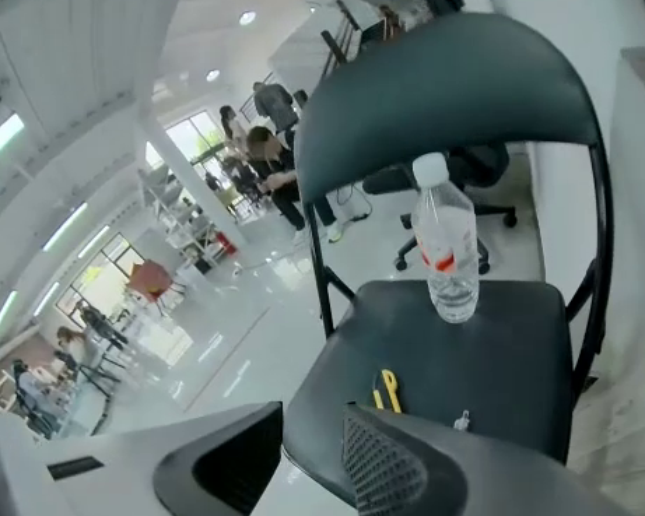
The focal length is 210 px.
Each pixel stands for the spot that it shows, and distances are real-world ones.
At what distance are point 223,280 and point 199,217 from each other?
1.413 metres

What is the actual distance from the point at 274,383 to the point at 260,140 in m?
1.717

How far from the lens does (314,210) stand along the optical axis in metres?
0.403

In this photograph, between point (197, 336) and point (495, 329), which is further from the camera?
point (197, 336)

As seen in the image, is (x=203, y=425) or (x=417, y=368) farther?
(x=417, y=368)

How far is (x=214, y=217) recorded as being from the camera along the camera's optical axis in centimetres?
298.2

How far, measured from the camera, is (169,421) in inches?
40.00

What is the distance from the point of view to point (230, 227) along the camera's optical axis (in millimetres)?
3097

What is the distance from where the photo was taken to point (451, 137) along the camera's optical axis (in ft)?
0.760

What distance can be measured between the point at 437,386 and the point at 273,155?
6.309ft

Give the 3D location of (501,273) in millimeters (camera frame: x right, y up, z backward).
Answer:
(725, -34, -716)

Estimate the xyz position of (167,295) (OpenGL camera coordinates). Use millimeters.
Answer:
(-2485, -523, -2836)

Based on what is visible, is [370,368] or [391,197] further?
[391,197]

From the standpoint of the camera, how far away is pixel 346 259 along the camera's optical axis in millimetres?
1434

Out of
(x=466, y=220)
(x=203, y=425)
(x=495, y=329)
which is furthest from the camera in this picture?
(x=495, y=329)

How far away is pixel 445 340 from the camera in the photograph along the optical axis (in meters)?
0.276

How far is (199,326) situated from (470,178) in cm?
240.2

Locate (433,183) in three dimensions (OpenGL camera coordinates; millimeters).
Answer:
(110, 77, -199)

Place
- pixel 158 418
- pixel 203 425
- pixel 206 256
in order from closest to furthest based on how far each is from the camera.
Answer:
1. pixel 203 425
2. pixel 158 418
3. pixel 206 256

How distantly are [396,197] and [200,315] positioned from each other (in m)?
2.289

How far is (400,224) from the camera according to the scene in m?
1.412

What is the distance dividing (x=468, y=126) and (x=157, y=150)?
3593 millimetres

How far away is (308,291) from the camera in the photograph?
1401 millimetres
